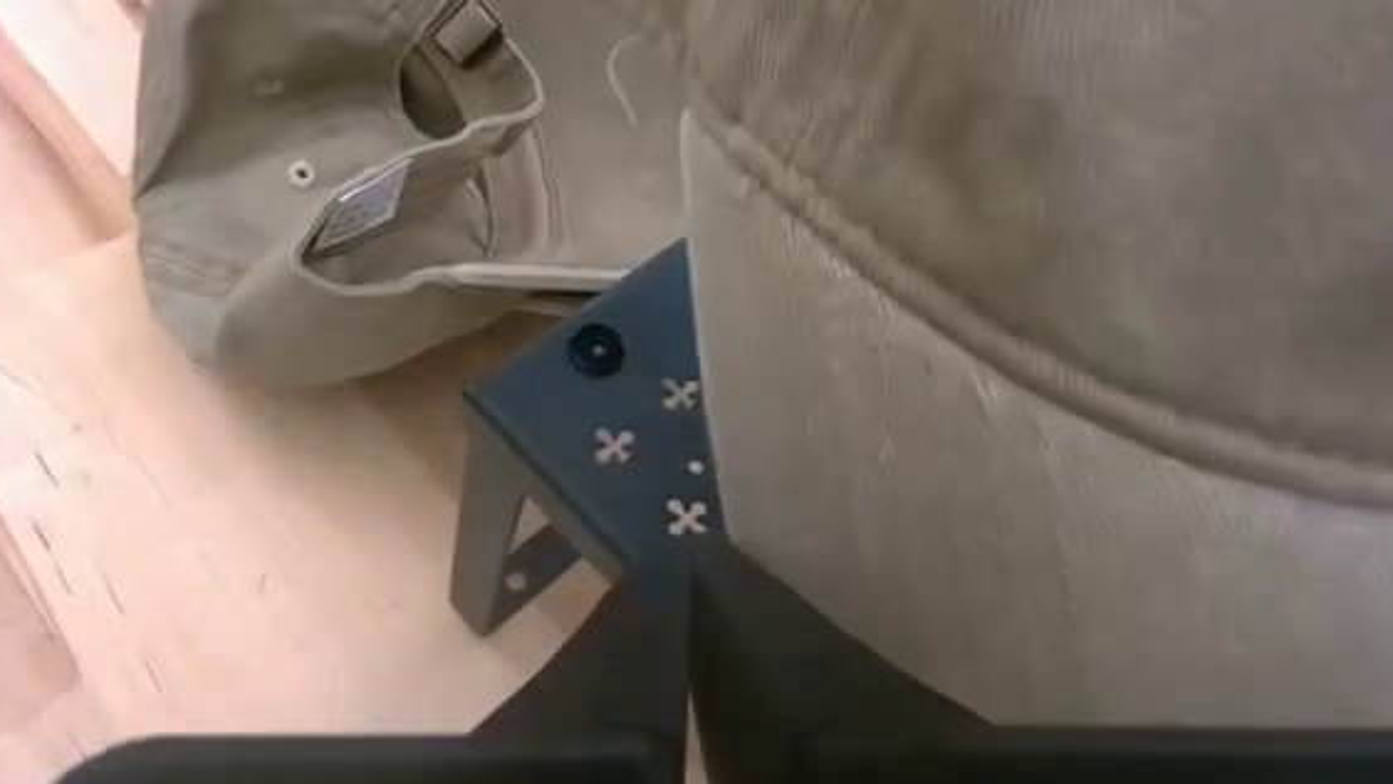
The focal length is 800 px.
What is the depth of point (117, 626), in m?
0.227
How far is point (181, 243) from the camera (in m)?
0.248
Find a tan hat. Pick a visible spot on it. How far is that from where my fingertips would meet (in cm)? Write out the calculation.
Where the fingertips would meet: pixel (691, 566), depth ≈ 10.9 cm
Tan hat: pixel (350, 216), depth ≈ 19.9 cm
Forward = object depth - fingertip depth = 19.9 - 10.9 = 9.0 cm
Right of the fingertips ≈ -7.6 cm
Down from the fingertips ≈ -7.2 cm
Total distance = √(forward² + right² + down²) = √(9.0² + (-7.6)² + (-7.2)²) = 13.8 cm
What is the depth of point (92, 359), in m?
0.263
